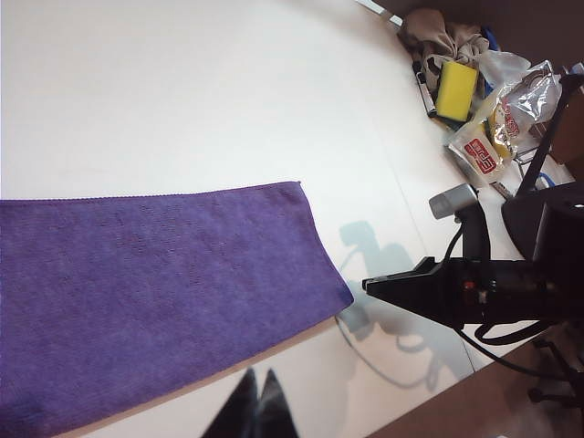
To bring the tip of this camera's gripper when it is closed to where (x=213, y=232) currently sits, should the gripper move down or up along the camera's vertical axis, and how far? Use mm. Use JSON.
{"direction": "up", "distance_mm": 27}

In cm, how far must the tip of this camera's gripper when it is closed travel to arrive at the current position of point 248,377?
26.3

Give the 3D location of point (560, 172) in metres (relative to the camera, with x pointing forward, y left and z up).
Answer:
(1.404, -0.880, 0.162)

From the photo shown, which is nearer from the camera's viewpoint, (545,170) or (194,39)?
(194,39)

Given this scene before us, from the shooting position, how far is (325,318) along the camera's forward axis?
40.9 cm

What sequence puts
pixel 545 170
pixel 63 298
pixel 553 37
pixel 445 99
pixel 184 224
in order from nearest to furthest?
pixel 63 298, pixel 184 224, pixel 445 99, pixel 553 37, pixel 545 170

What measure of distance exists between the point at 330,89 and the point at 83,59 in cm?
35.5

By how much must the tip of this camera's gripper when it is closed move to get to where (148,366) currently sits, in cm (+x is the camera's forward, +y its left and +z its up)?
(18.4, 9.2, -6.0)

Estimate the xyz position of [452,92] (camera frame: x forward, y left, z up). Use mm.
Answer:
(826, -302, 253)

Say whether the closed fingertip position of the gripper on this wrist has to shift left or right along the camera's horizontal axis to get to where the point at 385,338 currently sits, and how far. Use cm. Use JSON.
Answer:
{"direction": "right", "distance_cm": 10.6}

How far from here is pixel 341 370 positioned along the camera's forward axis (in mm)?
408

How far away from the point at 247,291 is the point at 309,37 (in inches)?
17.67

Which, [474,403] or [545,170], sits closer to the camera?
[545,170]

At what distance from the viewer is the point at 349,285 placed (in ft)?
1.536

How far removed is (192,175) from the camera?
1.265ft

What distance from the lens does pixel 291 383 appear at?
14.33 inches

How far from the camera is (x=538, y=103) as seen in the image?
2.767 feet

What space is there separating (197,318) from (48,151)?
166 millimetres

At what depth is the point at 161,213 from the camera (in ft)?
1.119

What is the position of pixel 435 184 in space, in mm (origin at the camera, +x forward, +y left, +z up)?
(724, -237, 62)

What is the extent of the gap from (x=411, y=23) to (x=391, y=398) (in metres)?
0.758

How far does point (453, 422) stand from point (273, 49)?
1640 millimetres

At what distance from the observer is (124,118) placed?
0.364 m

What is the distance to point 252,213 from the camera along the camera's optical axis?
1.345 ft

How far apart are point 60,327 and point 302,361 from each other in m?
0.206

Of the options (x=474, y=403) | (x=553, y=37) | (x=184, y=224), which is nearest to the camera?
(x=184, y=224)

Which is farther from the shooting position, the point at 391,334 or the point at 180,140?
the point at 391,334
